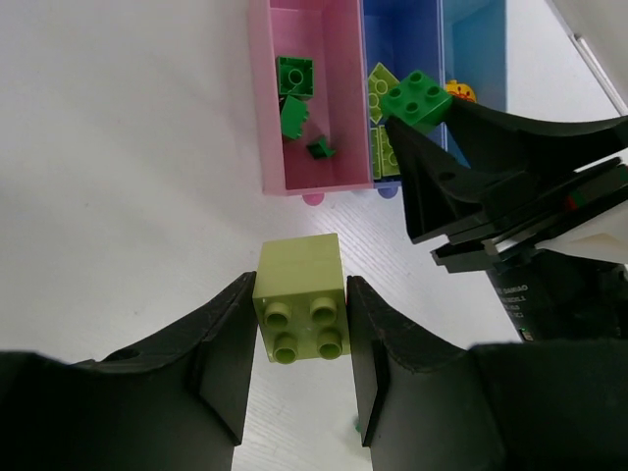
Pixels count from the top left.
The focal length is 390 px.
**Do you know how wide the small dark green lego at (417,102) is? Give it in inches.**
1.4

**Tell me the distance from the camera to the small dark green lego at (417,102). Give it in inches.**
8.9

